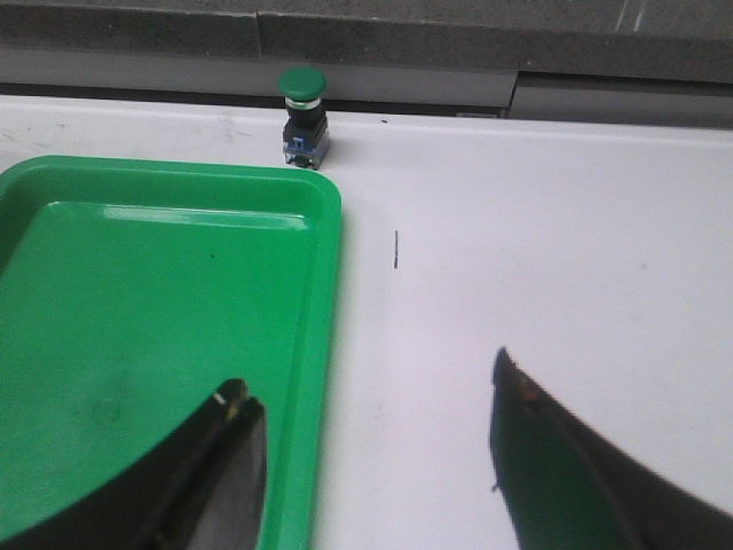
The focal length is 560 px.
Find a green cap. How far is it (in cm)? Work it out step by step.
Position in the image: (301, 83)
Opposite edges: (278, 84), (325, 84)
Apparent size = 325 - 278 = 47 px
Real size ≈ 3.6 cm
Distance from the camera = focal length · real size / apparent size = 560 · 3.6 / 47 = 42.9 cm
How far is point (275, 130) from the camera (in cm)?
51.8
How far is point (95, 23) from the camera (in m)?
0.468
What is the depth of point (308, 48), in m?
0.480
